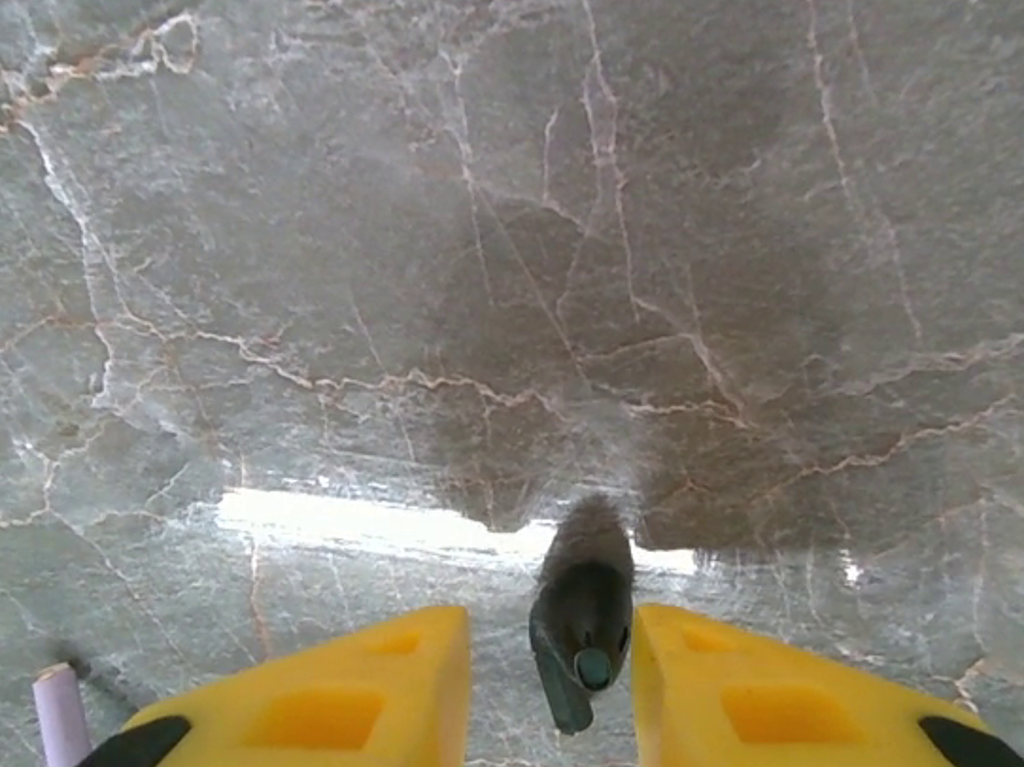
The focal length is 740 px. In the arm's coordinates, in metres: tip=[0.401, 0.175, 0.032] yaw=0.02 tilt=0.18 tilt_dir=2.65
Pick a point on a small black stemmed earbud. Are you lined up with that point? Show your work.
Small black stemmed earbud: at (584, 628)
Spot straight below the gripper: (553, 623)
Offset right in the image: about 0.004 m
Offset up in the image: about 0.000 m
Image right, in the arm's axes = (cos(yaw), sin(yaw)) = (cos(0.02), sin(0.02)) = (1.000, 0.020)
Image up, in the arm's axes = (-sin(yaw), cos(yaw)) = (-0.020, 1.000)
Move = offset right * image right + offset up * image up = 0.004 * (1.000, 0.020) + 0.000 * (-0.020, 1.000) = (0.004, 0.000) m
New position = tip + move = (0.401, 0.175) + (0.004, 0.000) = (0.405, 0.175) m
Distance to move = sqrt(0.004^2 + 0.000^2) = 0.004 m
Lined up (within 0.02 m)? 0.004 < 0.02, so yes
